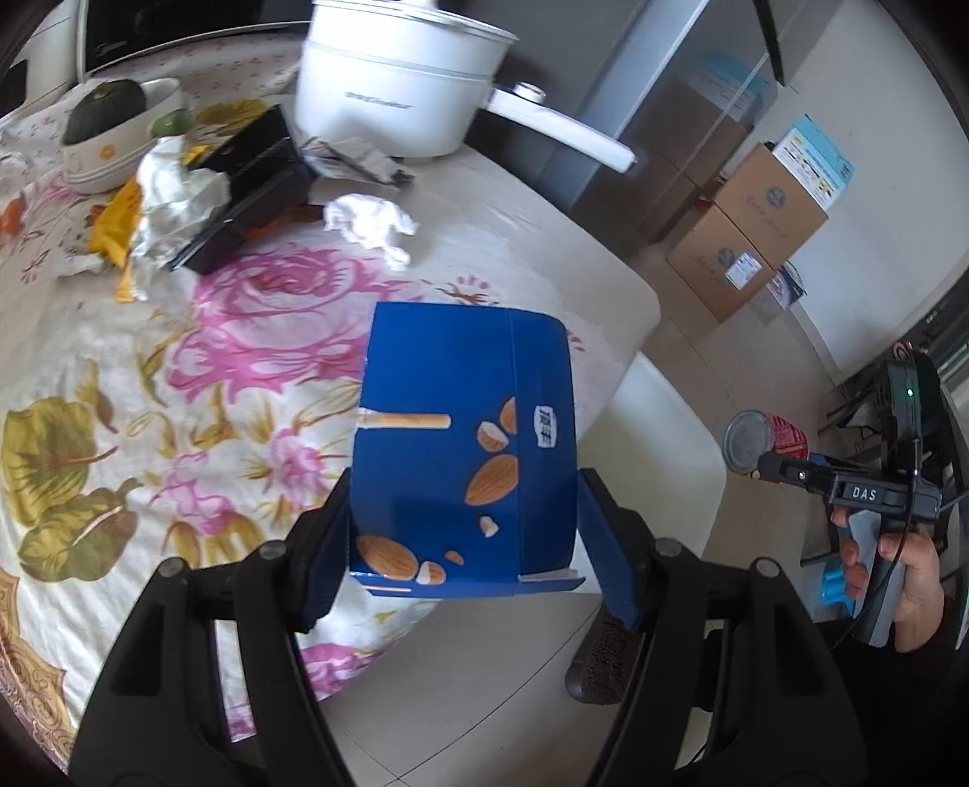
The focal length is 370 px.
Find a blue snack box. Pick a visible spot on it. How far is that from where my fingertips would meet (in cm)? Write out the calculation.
Where the fingertips would meet: pixel (467, 478), depth ≈ 13.1 cm
Blue snack box: pixel (462, 487), depth ≈ 9.9 cm
Ahead = object depth − fingertip depth = 9.9 − 13.1 = -3.2 cm
Right of the fingertips ≈ -0.1 cm
Down from the fingertips ≈ -0.6 cm
Straight-line distance = √(ahead² + right² + down²) = √((-3.2)² + (-0.1)² + (-0.6)²) = 3.3 cm
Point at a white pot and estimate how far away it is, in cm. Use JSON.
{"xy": [398, 75], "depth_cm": 25.0}
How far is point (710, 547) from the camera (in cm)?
62.5
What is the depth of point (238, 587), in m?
0.058
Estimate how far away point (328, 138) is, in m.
0.306
